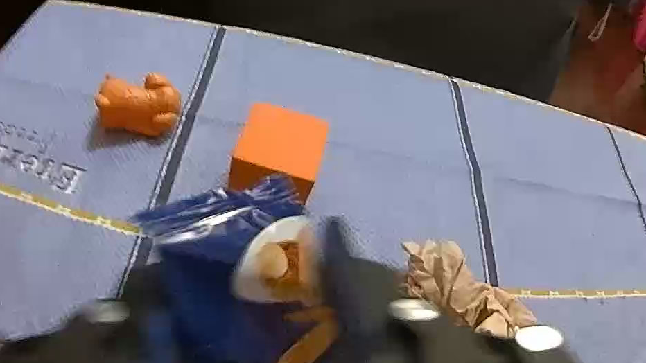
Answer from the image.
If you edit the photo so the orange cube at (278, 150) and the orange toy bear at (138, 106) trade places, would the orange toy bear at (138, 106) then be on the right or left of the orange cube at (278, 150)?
Right
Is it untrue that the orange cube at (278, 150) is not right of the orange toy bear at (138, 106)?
Yes
